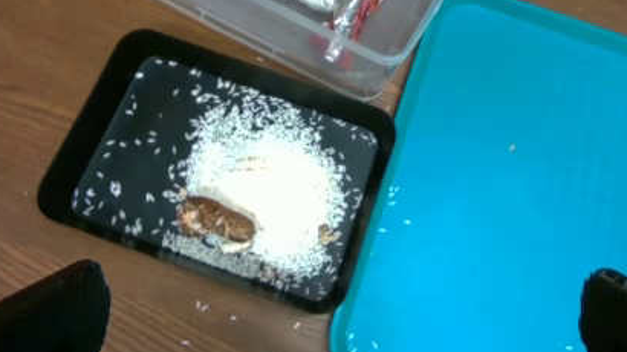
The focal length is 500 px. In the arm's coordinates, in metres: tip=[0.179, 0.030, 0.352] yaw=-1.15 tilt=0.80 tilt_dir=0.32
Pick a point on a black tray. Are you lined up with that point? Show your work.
Black tray: pixel (164, 106)
Where the gripper would land if lowered vertically: (299, 287)
Gap right in the picture: about -0.133 m
Gap up in the picture: about 0.160 m
Picture right, in the arm's axes = (cos(yaw), sin(yaw)) = (cos(-1.15), sin(-1.15)) = (0.408, -0.913)
Picture up, in the arm's axes = (-sin(yaw), cos(yaw)) = (0.913, 0.408)
Move = gap right * picture right + gap up * picture up = -0.133 * (0.408, -0.913) + 0.160 * (0.913, 0.408) = (0.092, 0.187) m
New position = tip + move = (0.179, 0.030) + (0.092, 0.187) = (0.271, 0.217) m
Length of the move = sqrt(0.092^2 + 0.187^2) = 0.208 m
Lined up (within 0.02 m)? 0.208 >= 0.02, so no
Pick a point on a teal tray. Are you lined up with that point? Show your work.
Teal tray: pixel (545, 170)
Where the gripper would land if lowered vertically: (299, 287)
Gap right in the picture: about 0.236 m
Gap up in the picture: about 0.110 m
Picture right, in the arm's axes = (cos(yaw), sin(yaw)) = (cos(-1.15), sin(-1.15)) = (0.408, -0.913)
Picture up, in the arm's axes = (-sin(yaw), cos(yaw)) = (0.913, 0.408)
Move = gap right * picture right + gap up * picture up = 0.236 * (0.408, -0.913) + 0.110 * (0.913, 0.408) = (0.197, -0.171) m
New position = tip + move = (0.179, 0.030) + (0.197, -0.171) = (0.376, -0.141) m
Length of the move = sqrt(0.197^2 + (-0.171)^2) = 0.261 m
Lined up (within 0.02 m)? 0.261 >= 0.02, so no
